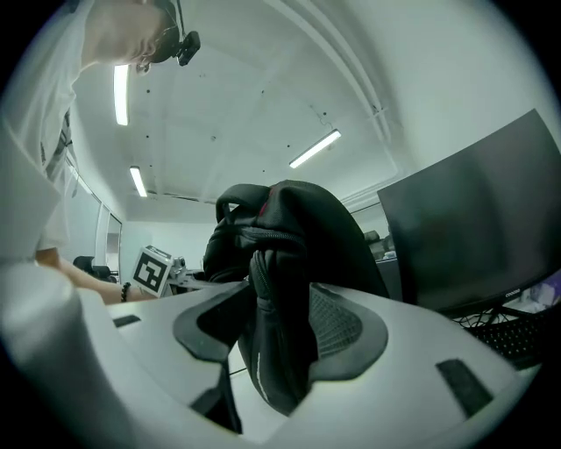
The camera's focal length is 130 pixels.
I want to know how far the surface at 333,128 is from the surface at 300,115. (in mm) Around 747 mm.
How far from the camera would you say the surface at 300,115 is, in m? The surface at 300,115 sits about 2.005 m away.
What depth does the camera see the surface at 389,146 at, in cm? Estimated at 197.9 cm.
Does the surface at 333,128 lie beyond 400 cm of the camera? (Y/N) N
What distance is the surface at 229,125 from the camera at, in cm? It's about 201.3 cm away.
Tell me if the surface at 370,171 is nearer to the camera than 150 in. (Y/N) Y
